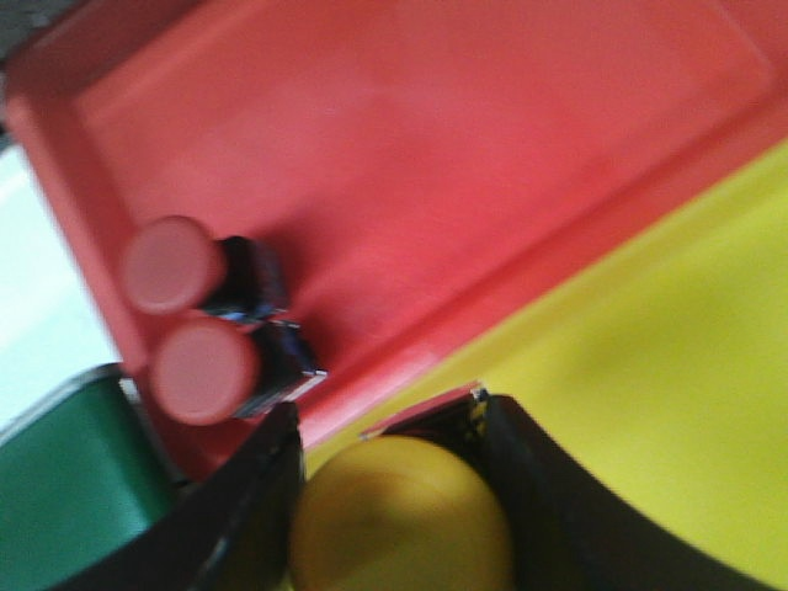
Horizontal move in the image needed to bring the yellow tray seen at (649, 363) to the red tray seen at (436, 159): left.
For the yellow tray seen at (649, 363) to get to the red button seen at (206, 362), it must be dragged across the image to the left.
In image terms, the vertical direction the yellow tray seen at (649, 363) must move to reach the red tray seen at (436, 159) is up.
Along the image's vertical axis, the red button is displaced from the red tray seen at (436, 159) in this direction: down.
